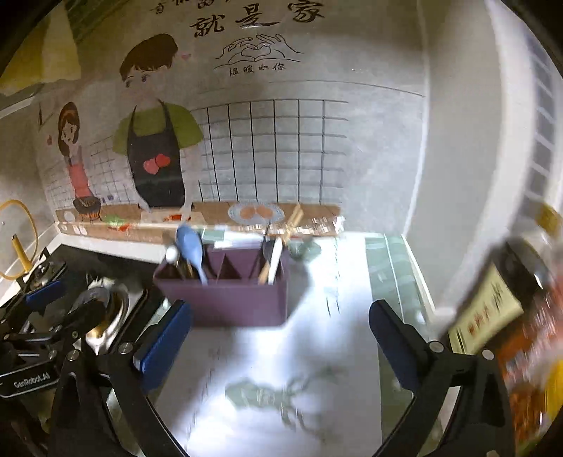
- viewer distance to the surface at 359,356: 10.4 inches.
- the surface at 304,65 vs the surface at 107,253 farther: The surface at 107,253.
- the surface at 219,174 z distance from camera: 15.6 inches.
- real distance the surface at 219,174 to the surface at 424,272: 16.3 inches.
